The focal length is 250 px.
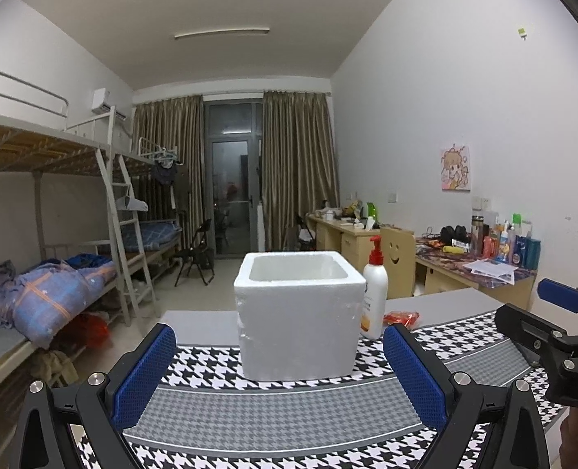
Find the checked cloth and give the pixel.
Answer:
[276, 468]

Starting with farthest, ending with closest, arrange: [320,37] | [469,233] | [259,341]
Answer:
[320,37], [469,233], [259,341]

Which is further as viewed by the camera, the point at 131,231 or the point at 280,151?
the point at 280,151

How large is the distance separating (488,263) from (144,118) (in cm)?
462.9

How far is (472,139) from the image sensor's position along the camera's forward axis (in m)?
1.214

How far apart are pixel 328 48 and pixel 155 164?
2771 mm

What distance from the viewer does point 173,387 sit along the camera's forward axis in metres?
0.297

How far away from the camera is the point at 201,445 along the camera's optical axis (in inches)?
7.88

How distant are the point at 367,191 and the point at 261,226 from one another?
177.1 cm

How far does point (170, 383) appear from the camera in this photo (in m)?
0.304

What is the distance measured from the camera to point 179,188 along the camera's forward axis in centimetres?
329.6

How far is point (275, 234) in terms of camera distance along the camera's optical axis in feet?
12.735

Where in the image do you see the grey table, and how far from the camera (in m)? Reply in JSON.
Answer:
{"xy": [194, 323], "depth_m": 0.505}

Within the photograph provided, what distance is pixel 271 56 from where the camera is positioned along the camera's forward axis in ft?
9.976

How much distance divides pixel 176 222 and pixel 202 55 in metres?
2.558

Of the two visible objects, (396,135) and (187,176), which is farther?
(187,176)

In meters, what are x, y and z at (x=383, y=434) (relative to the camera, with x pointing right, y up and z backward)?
(0.118, -0.236, -0.216)

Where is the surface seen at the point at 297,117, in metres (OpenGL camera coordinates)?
(0.157, 1.885, -3.738)

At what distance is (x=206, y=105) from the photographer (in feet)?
11.875
